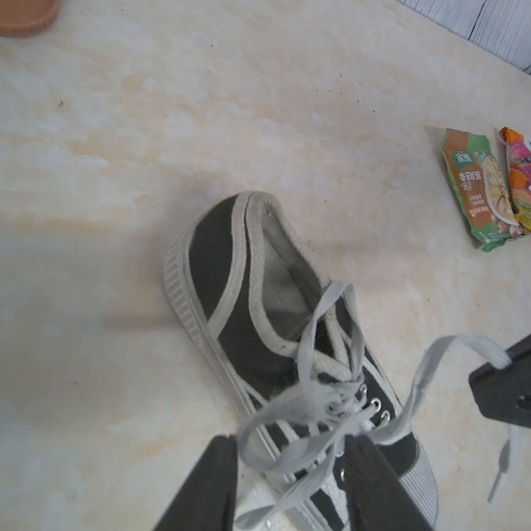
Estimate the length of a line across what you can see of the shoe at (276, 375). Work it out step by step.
True size ≈ 20.4 cm
Edges: (172, 306), (434, 480)
Apparent size = √((434 - 172)² + (480 - 306)²) = 315 px
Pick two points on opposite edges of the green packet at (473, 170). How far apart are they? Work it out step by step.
True size ≈ 14.2 cm
Edges: (457, 130), (502, 243)
Apparent size = √((502 - 457)² + (243 - 130)²) = 122 px
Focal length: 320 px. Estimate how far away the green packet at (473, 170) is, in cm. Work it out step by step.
Depth = focal length · true size / apparent size = 320 · 14.2 / 122 = 37.2 cm
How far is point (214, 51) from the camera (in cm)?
27.5
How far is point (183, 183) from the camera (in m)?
0.227
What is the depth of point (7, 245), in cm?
17.1
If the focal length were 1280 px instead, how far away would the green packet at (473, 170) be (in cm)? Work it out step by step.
Depth = focal length · true size / apparent size = 1280 · 14.2 / 122 = 149.0 cm
